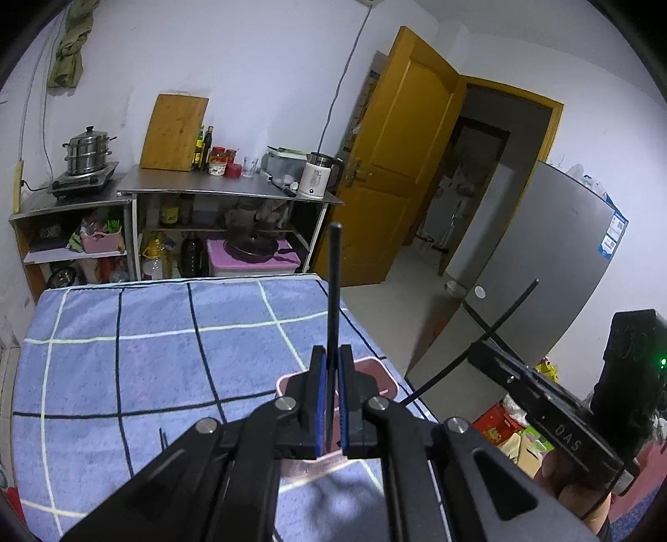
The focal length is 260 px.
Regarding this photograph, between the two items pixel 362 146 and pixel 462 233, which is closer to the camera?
pixel 362 146

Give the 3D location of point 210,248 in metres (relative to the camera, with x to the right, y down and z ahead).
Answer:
(-0.686, -0.220, 1.354)

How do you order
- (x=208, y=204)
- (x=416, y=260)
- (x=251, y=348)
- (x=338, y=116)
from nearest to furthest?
(x=251, y=348) < (x=208, y=204) < (x=338, y=116) < (x=416, y=260)

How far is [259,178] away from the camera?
1.377 meters

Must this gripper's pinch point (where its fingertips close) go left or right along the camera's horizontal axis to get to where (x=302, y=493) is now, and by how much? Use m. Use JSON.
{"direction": "left", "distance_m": 0.037}

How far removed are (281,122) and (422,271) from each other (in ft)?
7.498

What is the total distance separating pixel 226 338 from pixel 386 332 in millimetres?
1462

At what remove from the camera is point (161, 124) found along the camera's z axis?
0.953m

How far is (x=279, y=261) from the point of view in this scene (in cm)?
145.0

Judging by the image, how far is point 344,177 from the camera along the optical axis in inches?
55.96

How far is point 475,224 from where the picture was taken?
255.2 cm

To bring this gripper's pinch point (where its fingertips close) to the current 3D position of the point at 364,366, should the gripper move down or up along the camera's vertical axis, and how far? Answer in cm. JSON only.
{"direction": "down", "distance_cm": 7.5}

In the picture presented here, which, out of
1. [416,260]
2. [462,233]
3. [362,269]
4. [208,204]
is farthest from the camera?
[416,260]

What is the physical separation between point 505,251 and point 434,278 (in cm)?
203.6

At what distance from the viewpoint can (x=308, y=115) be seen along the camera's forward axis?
138.9 cm

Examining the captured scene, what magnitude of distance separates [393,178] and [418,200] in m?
0.386

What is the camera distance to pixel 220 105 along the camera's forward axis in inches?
42.89

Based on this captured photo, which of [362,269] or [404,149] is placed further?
[362,269]

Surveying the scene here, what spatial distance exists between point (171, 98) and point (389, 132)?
130.0 centimetres

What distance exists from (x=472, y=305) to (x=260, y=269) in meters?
1.109

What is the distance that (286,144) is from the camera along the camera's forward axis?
4.767 ft

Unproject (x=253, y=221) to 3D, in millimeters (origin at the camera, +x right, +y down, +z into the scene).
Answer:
(-476, -405, 1517)

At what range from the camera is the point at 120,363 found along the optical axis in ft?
1.009

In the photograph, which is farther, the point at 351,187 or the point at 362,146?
the point at 351,187

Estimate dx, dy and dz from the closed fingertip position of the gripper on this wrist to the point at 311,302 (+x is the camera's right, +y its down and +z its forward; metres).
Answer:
(-0.044, 0.003, 0.479)

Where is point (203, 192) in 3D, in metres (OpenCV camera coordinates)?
(-0.562, -0.415, 0.985)

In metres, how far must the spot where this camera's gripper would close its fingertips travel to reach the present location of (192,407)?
0.310
